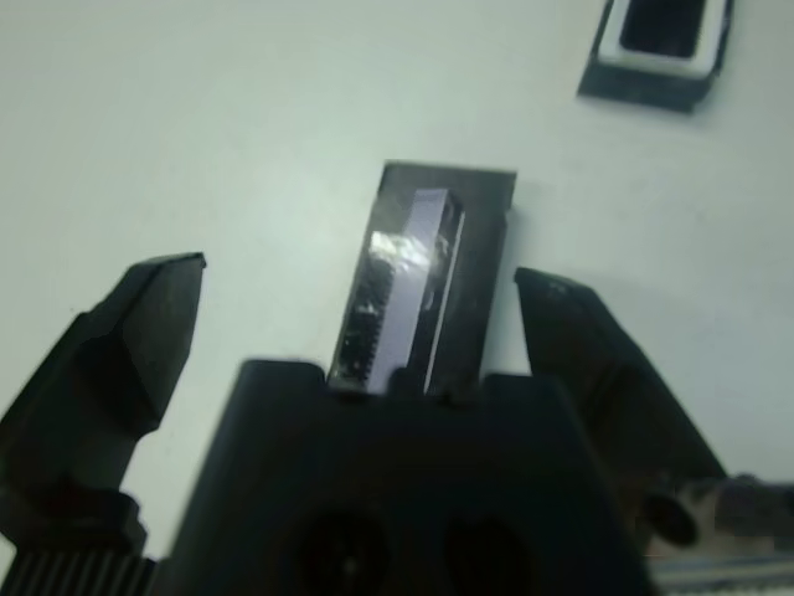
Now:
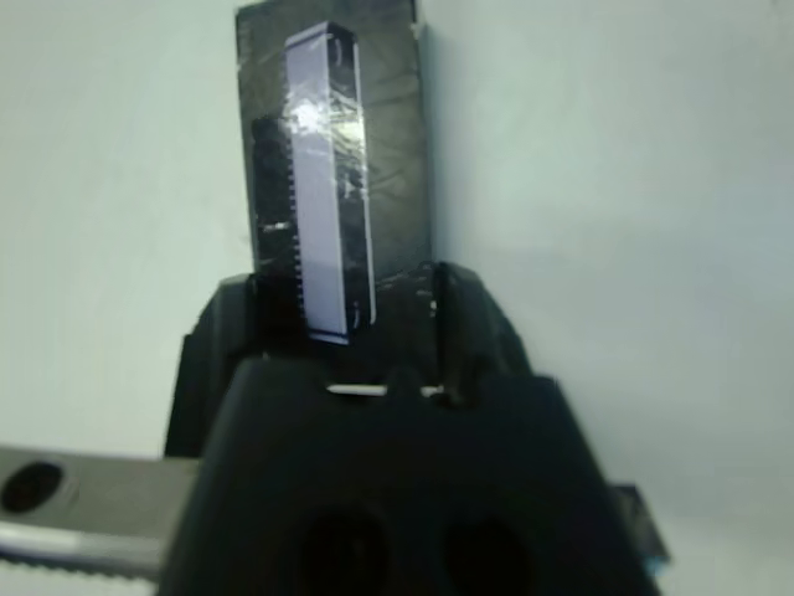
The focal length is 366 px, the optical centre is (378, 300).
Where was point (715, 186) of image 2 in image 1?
[672, 356]
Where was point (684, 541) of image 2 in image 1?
out of view
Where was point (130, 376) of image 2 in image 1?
[171, 464]
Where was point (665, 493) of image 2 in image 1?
out of view
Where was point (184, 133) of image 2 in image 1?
[263, 270]
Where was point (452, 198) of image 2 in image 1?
hidden
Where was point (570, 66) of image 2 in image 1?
[556, 258]
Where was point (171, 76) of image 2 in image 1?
[261, 229]
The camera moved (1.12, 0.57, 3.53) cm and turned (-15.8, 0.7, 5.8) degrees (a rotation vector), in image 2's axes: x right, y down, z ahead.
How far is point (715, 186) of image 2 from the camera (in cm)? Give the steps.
Same point in image 1: (672, 356)
Lens distortion: small
Without the rotation = (672, 356) rotated by (15.8, -0.7, -5.8) degrees = (666, 225)
Parallax in x = 666 − 715 = -49 px
Pixels from centre = 666 − 378 = 288 px
Depth = (focal length × move right − pixels from centre × move ahead) ÷ parallax = (366 × 1.12 − 288 × 3.53) ÷ (-49) = (409.92 − 1016.64) ÷ (-49) = -606.72 ÷ (-49) = 12.4 cm
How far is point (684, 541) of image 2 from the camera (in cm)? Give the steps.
Same point in image 1: out of view, so can't triangulate
Estimated depth ≈ 12.8 cm
